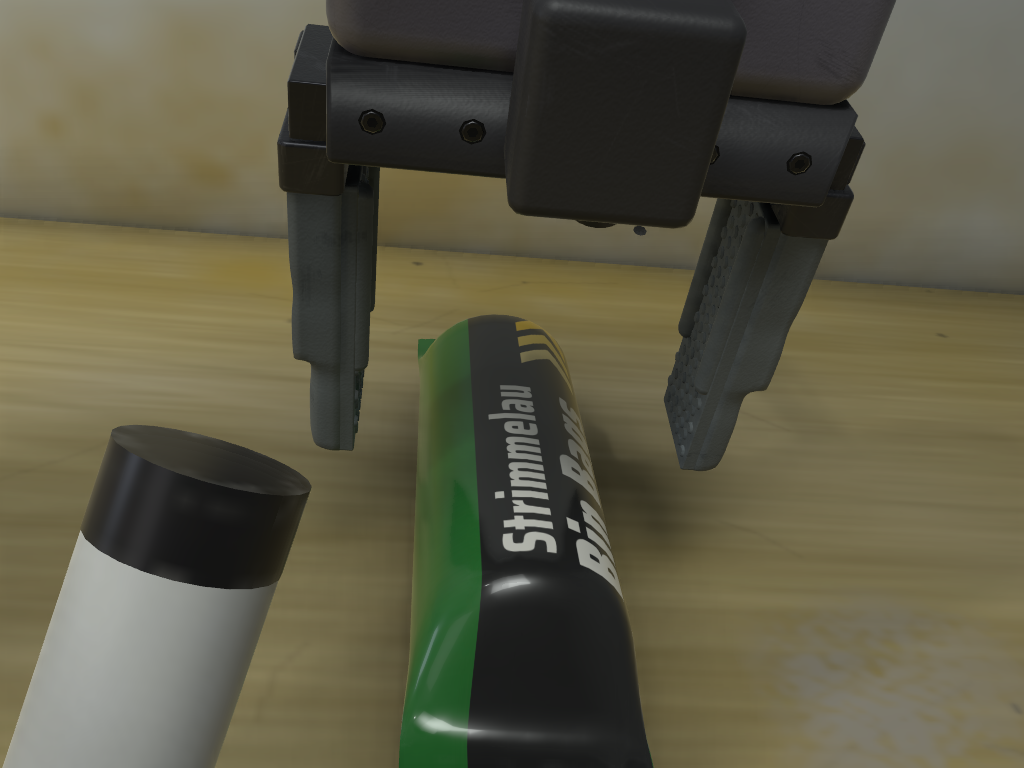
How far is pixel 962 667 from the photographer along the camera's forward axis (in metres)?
0.257

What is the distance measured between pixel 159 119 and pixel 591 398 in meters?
0.250

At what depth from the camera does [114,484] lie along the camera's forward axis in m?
0.073

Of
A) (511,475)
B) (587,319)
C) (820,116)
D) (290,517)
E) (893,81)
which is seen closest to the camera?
(290,517)

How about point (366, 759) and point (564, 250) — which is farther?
point (564, 250)

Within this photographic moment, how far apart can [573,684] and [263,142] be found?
13.40 inches

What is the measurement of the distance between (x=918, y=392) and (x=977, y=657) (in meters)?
0.163

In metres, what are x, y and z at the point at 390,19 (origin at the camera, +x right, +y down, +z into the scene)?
(-0.020, -0.059, 0.152)

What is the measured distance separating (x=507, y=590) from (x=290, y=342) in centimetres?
21.4

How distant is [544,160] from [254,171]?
1.132ft

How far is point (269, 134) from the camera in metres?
0.449

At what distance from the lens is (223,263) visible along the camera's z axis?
0.438m

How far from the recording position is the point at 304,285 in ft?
0.651

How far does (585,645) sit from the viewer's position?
195 mm

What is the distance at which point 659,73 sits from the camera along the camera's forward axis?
138mm

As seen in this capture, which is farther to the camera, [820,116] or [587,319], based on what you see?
[587,319]

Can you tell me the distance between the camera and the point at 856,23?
155 millimetres

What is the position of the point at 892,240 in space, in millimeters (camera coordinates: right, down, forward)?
(204, -77, 499)

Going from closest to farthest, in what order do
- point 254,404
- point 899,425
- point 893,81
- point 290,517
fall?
point 290,517, point 254,404, point 899,425, point 893,81

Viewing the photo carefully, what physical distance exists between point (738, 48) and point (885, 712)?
0.180m

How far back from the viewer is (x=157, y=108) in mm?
440

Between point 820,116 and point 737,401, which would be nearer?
point 820,116

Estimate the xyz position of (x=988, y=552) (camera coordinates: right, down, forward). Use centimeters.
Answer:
(15.6, 5.5, 30.5)
